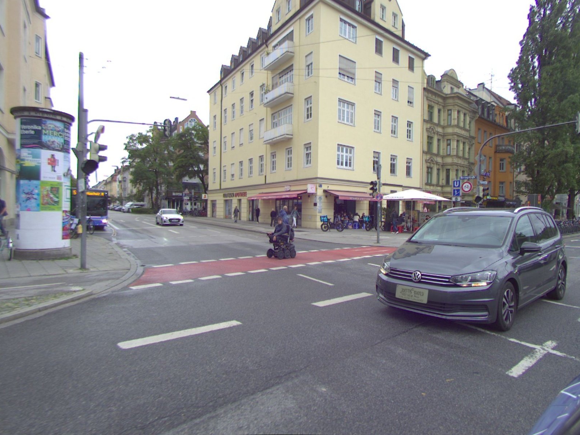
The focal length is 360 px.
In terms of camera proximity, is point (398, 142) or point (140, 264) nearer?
point (140, 264)

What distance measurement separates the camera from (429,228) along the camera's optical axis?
638 centimetres

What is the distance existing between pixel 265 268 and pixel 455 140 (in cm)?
3846

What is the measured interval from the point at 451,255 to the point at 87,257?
9844mm

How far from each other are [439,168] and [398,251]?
3978cm

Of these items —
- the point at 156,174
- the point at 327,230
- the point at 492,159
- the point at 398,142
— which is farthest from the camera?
the point at 156,174

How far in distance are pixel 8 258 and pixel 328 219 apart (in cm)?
1910

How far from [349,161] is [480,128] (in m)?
28.4

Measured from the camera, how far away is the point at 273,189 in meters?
34.5

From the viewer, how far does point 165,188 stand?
69.4m

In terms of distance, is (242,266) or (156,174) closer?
(242,266)

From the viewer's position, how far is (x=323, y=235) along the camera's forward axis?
2207cm

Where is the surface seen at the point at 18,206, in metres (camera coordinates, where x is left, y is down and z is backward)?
(7.63, -0.29, -9.96)

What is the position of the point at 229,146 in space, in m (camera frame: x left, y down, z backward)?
(7.53, -8.48, -44.78)

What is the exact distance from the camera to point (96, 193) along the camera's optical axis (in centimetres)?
2474

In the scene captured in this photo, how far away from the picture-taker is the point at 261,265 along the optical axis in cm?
988

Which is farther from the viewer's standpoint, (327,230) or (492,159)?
(492,159)

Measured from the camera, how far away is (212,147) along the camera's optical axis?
50.0 metres

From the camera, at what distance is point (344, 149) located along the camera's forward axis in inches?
1197

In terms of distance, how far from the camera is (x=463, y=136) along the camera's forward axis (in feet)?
138

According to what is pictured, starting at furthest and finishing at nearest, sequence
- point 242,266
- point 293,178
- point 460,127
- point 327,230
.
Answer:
point 460,127, point 293,178, point 327,230, point 242,266

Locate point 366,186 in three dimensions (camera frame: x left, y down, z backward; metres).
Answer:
(-6.78, -2.62, -32.14)

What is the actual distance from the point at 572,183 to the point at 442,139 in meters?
15.6
